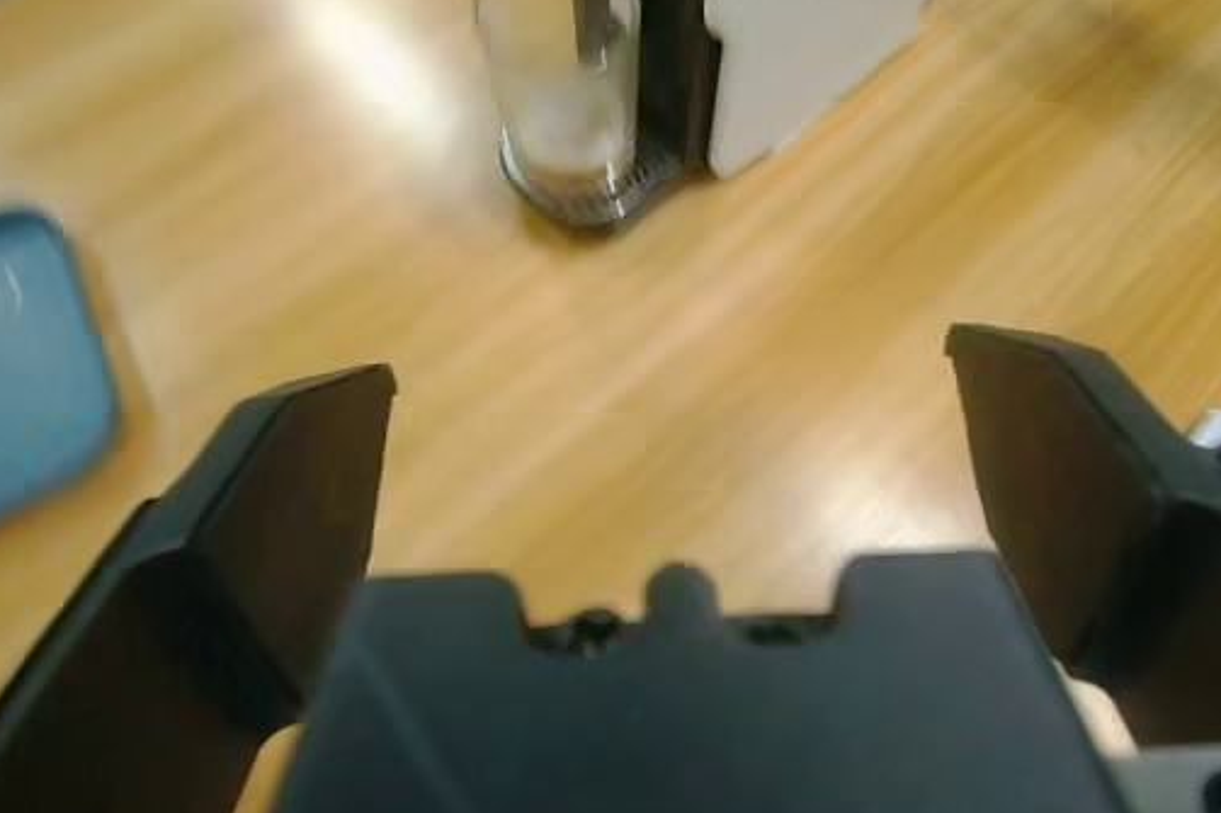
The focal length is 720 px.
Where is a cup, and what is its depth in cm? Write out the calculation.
Location: (557, 15)
Edges: (494, 88), (637, 60)
Apparent size = √((637 − 494)² + (88 − 60)²) = 146 px
Actual size ≈ 6.4 cm
Distance from the camera = focal length × actual size ÷ apparent size = 720 × 6.4 ÷ 146 = 31.6 cm
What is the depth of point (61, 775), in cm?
6.1
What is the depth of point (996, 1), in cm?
48.1
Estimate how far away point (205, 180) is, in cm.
39.8
